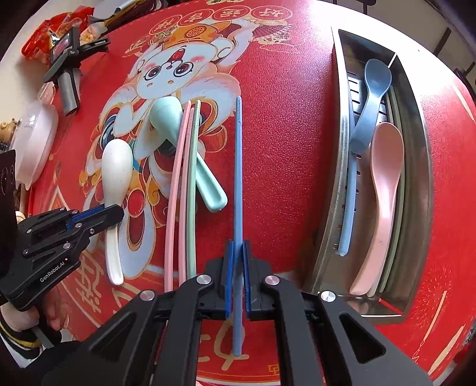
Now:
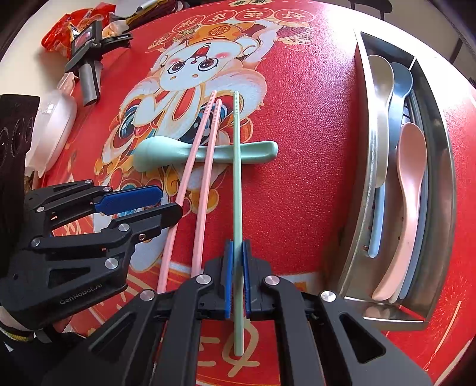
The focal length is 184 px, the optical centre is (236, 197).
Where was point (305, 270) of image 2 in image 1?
[282, 270]
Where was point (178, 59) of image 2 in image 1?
[154, 64]
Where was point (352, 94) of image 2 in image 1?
[327, 94]
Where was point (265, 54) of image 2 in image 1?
[240, 56]
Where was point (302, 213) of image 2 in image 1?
[276, 217]
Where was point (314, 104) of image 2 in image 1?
[287, 107]
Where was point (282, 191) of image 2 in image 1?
[256, 197]
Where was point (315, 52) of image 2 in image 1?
[291, 52]
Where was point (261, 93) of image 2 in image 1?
[235, 98]
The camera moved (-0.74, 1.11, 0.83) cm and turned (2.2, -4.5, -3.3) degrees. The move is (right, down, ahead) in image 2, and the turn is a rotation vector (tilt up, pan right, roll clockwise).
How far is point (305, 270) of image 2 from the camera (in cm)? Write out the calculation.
Match in image 1: (282, 270)
Lens distortion: too large to triangulate
Depth ≈ 11.8 cm
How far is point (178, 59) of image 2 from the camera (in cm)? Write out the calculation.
Match in image 1: (154, 64)
Lens distortion: too large to triangulate
Depth ≈ 20.7 cm
